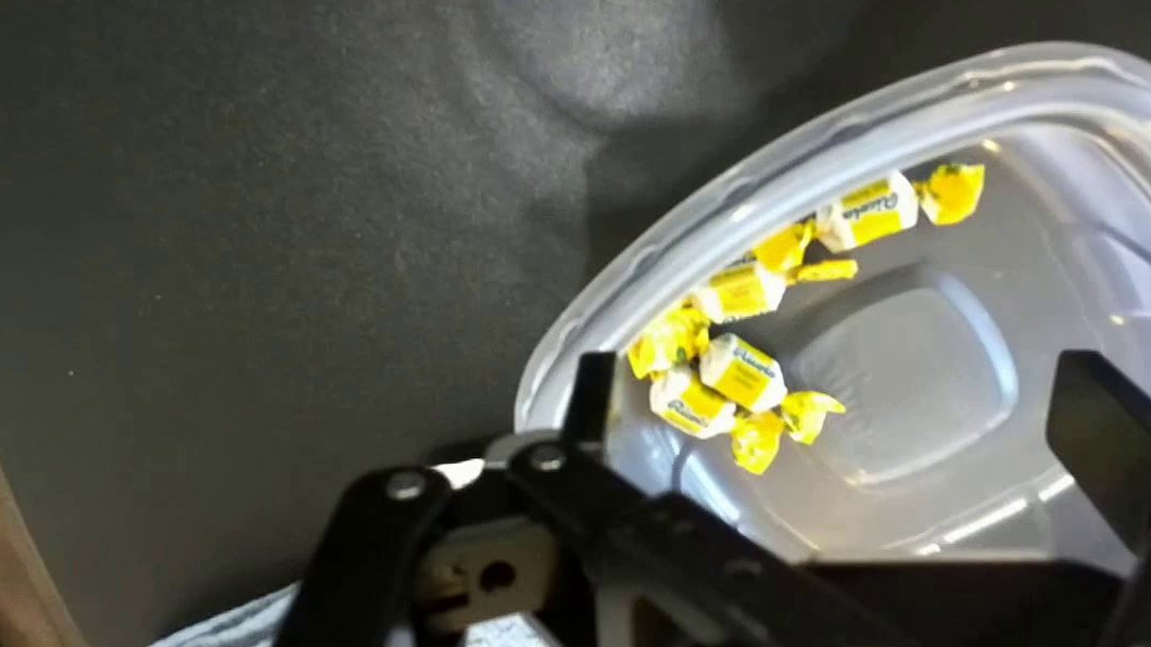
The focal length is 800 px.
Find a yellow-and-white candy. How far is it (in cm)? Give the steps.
Location: (740, 370)
Opposite edges: (704, 349), (782, 398)
Apparent size = √((782 − 704)² + (398 − 349)²) = 92 px
Real size ≈ 2.6 cm
Distance = focal length × real size / apparent size = 800 × 2.6 / 92 = 22.6 cm
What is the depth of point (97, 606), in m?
0.281
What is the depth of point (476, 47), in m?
0.200
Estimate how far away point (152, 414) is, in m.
0.247
